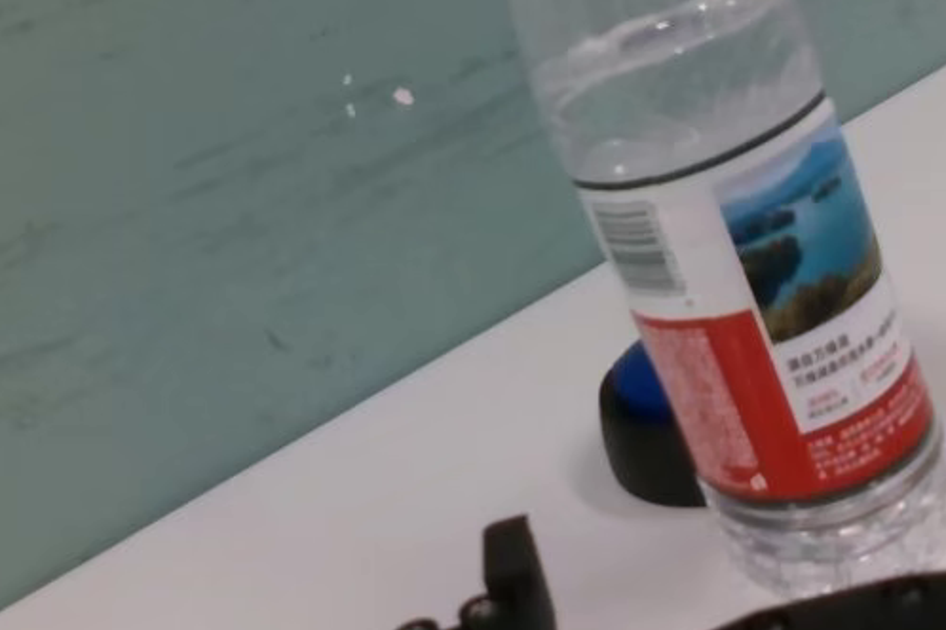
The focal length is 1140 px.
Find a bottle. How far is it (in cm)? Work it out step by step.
Location: (677, 82)
Endpoints: (593, 227), (843, 143)
Apparent size = √((843 − 593)² + (227 − 143)²) = 264 px
Real size ≈ 6.0 cm
Depth = focal length × real size / apparent size = 1140 × 6.0 / 264 = 25.9 cm
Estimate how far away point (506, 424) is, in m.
0.470
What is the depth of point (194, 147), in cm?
50.5
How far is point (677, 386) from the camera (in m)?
0.286
